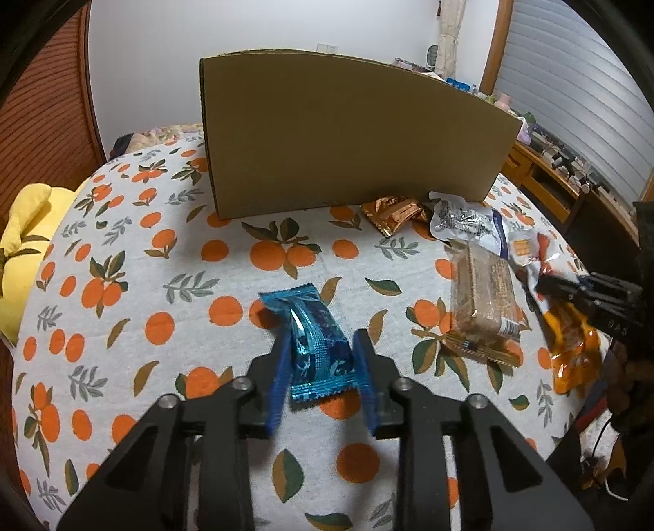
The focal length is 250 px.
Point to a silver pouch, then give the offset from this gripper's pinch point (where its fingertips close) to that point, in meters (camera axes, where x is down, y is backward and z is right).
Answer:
(466, 220), offset (-0.081, -0.068, 0.127)

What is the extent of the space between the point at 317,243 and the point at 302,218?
3.0cm

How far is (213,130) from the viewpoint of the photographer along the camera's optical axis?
0.124 meters

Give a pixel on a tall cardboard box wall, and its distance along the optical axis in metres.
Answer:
[347, 134], 0.154 metres

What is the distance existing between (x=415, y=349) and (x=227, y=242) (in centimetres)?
14.3

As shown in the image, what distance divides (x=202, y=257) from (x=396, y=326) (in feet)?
0.438

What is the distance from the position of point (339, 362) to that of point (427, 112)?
0.182m

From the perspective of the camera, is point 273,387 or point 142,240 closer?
point 273,387

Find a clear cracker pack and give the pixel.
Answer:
(482, 298)

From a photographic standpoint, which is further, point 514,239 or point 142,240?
point 514,239

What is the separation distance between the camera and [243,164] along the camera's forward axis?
5.95 inches

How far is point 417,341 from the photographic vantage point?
0.138 metres

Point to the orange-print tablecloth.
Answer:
[123,286]

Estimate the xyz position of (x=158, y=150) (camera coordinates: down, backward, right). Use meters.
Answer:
(-0.169, -0.263, -0.233)

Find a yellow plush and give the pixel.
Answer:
[25,241]

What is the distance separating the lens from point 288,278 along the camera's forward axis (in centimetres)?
15.6

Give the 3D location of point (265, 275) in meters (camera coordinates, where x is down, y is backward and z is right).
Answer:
(0.003, -0.155, -0.037)

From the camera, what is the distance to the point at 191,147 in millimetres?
269

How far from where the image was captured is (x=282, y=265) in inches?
6.36

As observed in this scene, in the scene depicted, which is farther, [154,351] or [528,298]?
[528,298]

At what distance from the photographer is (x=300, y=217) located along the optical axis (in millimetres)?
195

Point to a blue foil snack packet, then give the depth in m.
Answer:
(310, 326), 0.116 m

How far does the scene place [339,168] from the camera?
0.177 meters
